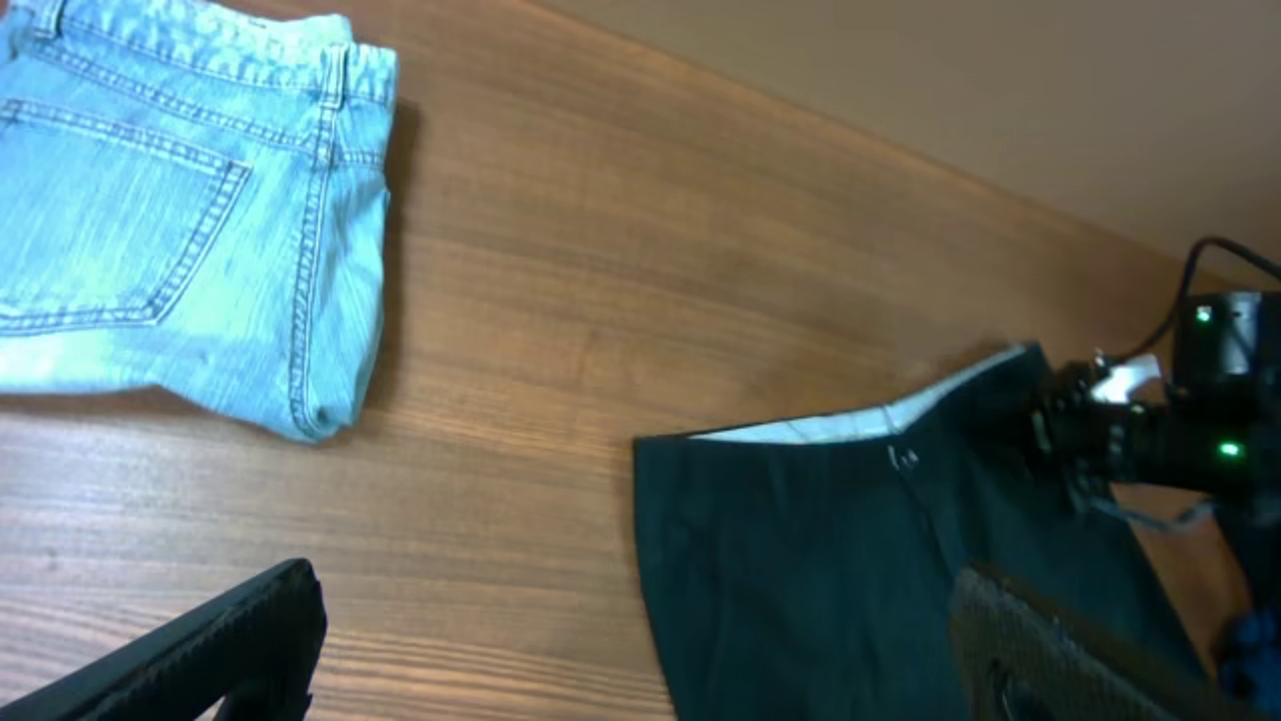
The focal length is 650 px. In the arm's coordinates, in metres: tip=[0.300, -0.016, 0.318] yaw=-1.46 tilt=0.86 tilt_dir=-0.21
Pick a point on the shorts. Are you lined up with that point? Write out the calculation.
Shorts: at (815, 519)
Spot straight below the gripper: (450, 591)
Offset right in the picture ≈ 0.261 m
Offset up in the picture ≈ 0.054 m
Picture right, in the arm's axes = (cos(yaw), sin(yaw)) = (cos(-1.46), sin(-1.46)) = (0.111, -0.994)
Picture up, in the arm's axes = (-sin(yaw), cos(yaw)) = (0.994, 0.111)
Move = offset right * picture right + offset up * picture up = 0.261 * (0.111, -0.994) + 0.054 * (0.994, 0.111) = (0.083, -0.253) m
Goal = tip + move = (0.300, -0.016) + (0.083, -0.253) = (0.383, -0.269) m
Distance to move = sqrt(0.083^2 + (-0.253)^2) = 0.266 m
Lined up (within 0.02 m)? 0.266 >= 0.02, so no
